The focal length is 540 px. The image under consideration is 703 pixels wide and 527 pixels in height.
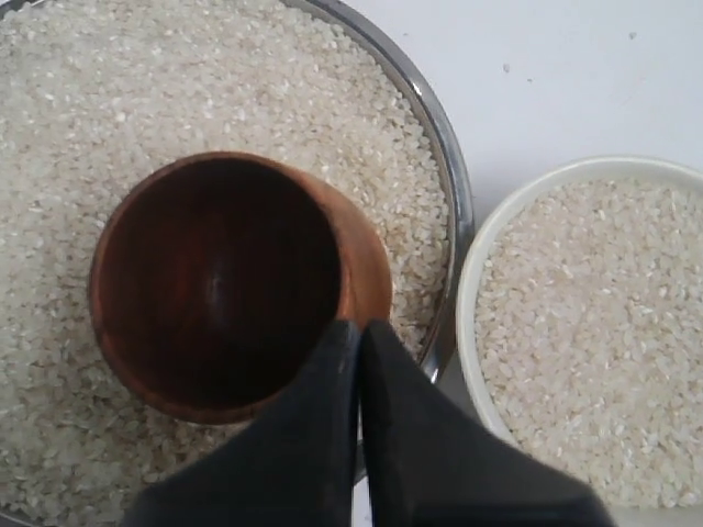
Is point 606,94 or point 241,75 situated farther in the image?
point 606,94

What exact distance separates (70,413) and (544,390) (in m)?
0.157

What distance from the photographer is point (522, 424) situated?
174mm

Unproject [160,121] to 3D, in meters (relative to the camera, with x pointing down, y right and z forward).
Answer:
(-0.045, -0.072, 0.205)

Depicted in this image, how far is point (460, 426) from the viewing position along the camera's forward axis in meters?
0.076

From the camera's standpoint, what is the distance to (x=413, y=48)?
26.8 centimetres

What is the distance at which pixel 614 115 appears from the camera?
261mm

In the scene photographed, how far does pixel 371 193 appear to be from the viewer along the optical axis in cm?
21.3

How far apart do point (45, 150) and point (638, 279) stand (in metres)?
0.216

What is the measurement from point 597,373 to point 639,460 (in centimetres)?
2.9

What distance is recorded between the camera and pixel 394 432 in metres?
0.074

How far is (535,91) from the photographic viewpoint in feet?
0.862

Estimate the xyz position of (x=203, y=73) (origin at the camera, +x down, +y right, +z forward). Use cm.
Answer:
(-6.7, -5.9, 21.6)

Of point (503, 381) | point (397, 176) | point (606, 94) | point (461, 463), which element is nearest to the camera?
point (461, 463)

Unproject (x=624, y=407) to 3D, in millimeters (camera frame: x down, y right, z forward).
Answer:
(55, 90, 180)

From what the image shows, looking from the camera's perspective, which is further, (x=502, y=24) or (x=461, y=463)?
(x=502, y=24)

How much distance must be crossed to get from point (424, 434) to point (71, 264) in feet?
0.536

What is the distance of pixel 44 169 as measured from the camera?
0.197 meters

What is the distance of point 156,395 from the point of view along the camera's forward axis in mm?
135

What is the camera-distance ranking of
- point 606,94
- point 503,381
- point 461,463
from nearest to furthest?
point 461,463
point 503,381
point 606,94

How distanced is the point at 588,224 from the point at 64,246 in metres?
0.185

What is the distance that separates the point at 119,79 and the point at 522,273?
166 millimetres

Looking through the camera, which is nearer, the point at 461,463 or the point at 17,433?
the point at 461,463
